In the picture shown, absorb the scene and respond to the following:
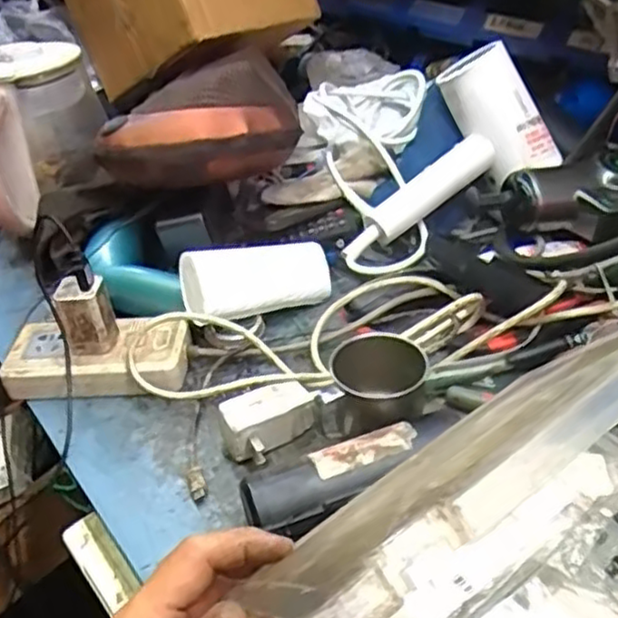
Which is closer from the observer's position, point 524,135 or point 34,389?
point 34,389

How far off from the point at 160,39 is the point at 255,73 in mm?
226

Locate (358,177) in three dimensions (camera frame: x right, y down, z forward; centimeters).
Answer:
(5.2, -13.8, 73.7)

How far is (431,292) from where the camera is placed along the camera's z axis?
0.627 metres

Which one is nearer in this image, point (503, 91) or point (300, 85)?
point (503, 91)

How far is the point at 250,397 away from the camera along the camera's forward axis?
514 mm

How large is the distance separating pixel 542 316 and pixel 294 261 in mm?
227

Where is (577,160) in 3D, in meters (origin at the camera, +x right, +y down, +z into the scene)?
(0.260, -0.144, 0.681)

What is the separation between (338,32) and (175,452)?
737mm

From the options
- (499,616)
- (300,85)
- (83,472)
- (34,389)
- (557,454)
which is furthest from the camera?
(300,85)

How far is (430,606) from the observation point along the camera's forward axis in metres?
0.328

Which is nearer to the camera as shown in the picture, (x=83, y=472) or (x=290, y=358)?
(x=83, y=472)

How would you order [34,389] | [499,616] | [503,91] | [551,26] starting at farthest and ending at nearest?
[551,26]
[503,91]
[34,389]
[499,616]

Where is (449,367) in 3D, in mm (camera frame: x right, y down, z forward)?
(112, 47, 556)

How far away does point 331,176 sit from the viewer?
73.4 centimetres

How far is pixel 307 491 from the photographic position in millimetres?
434

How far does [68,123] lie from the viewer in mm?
911

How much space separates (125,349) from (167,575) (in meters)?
0.290

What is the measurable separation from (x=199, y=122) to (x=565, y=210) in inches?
13.42

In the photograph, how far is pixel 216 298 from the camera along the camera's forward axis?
595 mm

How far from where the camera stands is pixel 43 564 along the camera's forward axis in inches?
26.12

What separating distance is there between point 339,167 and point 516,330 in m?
0.283

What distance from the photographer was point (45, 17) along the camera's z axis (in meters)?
0.888
